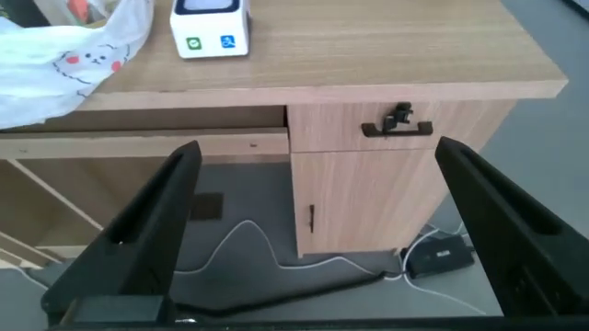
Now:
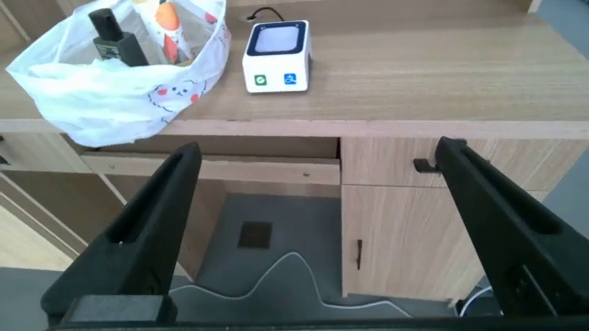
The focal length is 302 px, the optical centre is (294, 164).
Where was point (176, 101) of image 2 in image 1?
[93, 71]
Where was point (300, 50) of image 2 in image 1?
[237, 8]
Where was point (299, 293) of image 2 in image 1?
[256, 259]
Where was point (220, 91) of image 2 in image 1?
[147, 57]
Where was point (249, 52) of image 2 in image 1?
[178, 11]
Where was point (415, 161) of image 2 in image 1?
[363, 126]
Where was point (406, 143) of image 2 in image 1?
[353, 109]
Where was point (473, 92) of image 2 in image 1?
[416, 53]
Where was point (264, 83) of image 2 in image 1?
[199, 46]
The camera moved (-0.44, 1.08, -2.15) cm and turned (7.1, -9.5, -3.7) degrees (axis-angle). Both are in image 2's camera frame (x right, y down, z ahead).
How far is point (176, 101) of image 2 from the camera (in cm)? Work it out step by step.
Same point in image 1: (93, 71)
Lens distortion: small
Corrected for the turn = (93, 71) rotated by (-7.1, 9.5, 3.7) degrees = (168, 107)
Shift in x = 168 - 176 = -8 px, too small to triangulate
Estimated depth ~ 42.2 cm
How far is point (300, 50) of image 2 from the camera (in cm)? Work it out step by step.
Same point in image 1: (237, 8)
Lens distortion: small
Corrected for the turn = (237, 8) rotated by (-7.1, 9.5, 3.7) degrees = (298, 53)
Shift in y = 53 - 50 = 3 px, too small to triangulate
Estimated depth ~ 41.4 cm
